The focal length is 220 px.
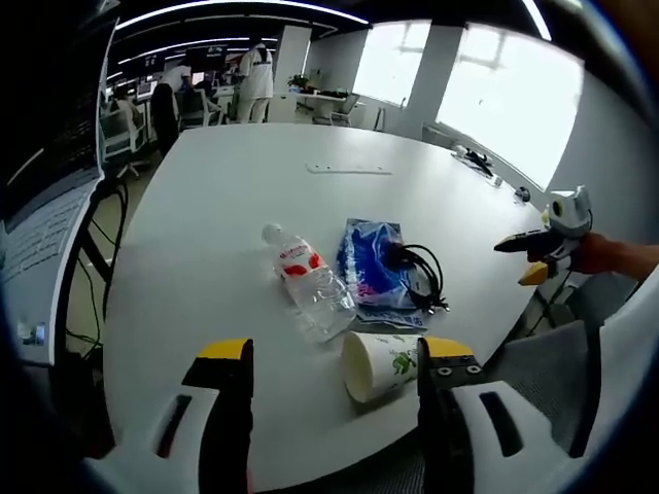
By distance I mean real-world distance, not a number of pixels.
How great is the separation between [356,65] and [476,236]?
4.802 meters

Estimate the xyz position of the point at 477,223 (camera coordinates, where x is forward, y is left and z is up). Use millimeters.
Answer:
(577, -445, 68)

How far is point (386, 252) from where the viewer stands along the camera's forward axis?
1.101 feet

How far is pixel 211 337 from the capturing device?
207 millimetres

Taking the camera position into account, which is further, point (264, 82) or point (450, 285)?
point (264, 82)

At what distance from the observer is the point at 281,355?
215 mm

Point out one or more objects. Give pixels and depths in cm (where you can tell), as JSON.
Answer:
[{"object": "thin pale strip", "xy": [348, 170], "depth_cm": 61.8}, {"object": "coiled black cable", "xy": [420, 273]}, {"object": "blue plastic packet", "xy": [373, 270], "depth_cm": 29.8}, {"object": "white table", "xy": [237, 185], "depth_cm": 44.3}, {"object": "clear water bottle", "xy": [306, 283]}, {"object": "paper cup", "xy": [377, 362], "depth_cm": 17.0}]

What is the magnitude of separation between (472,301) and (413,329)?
157 millimetres

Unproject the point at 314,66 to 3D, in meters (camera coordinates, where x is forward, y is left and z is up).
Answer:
(4.361, 0.572, 4.825)

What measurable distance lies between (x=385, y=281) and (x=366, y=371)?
12.6 cm

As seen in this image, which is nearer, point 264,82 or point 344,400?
point 344,400

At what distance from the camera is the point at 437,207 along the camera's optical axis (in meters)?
0.574

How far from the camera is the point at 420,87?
2.466 meters

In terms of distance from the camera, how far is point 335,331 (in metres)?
0.247

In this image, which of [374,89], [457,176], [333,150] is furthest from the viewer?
[374,89]

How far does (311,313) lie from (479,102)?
305.9 centimetres

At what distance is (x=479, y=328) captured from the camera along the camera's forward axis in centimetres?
28.8

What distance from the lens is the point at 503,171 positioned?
1830mm
